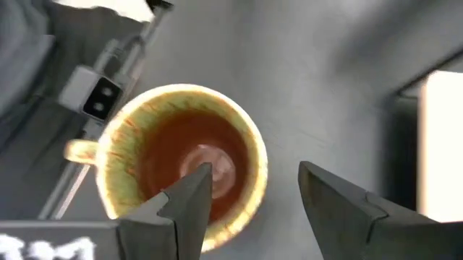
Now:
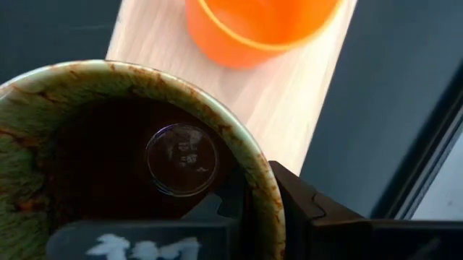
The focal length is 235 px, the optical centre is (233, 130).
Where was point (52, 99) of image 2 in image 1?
on the gripper
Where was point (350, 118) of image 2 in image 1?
out of view
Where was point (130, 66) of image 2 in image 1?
moved
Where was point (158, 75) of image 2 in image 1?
moved
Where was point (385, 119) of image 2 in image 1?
out of view
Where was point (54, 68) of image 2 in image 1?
moved
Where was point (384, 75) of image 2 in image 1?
out of view
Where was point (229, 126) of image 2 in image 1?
moved
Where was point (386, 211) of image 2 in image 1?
out of view
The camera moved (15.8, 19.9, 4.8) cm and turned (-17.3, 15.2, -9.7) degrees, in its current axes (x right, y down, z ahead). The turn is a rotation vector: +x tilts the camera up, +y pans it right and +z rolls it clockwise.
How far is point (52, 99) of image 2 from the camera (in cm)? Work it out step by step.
Match in image 1: it moves with the camera, so can't triangulate
Depth ~ 7.8 cm
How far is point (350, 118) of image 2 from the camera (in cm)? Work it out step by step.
Match in image 1: out of view, so can't triangulate
Depth ~ 29.2 cm
